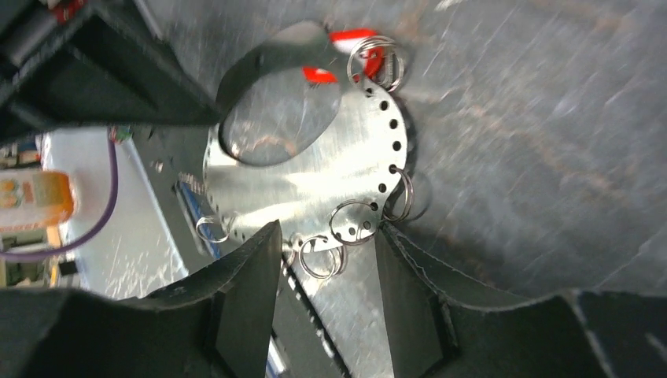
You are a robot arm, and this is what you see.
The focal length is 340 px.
Operator: Tell me the distance between the spot at pixel x=650, y=142 and the spot at pixel x=623, y=116. In meters, please. Leave out the unit.
Robot: 0.010
Operator: How far away from the viewer does the spot at pixel x=468, y=143 sit, in meters? Leave out the unit.
Robot: 0.124
Operator: Which is nearer to us in this shot, the spot at pixel x=623, y=116 or the spot at pixel x=245, y=135?
Robot: spot at pixel x=623, y=116
Operator: Which is further off, the spot at pixel x=165, y=131 or the spot at pixel x=545, y=28?
Robot: spot at pixel x=165, y=131
Operator: Camera-to-spot at pixel x=650, y=142 range, in meters? Leave out the unit.
Robot: 0.091
Operator: I'd like the distance from the camera to the spot at pixel x=26, y=61. In meters, please. Leave out the unit.
Robot: 0.153
Operator: what's the real distance the spot at pixel x=545, y=28 to the spot at pixel x=26, y=61
In meters, please. Leave out the unit.
Robot: 0.210
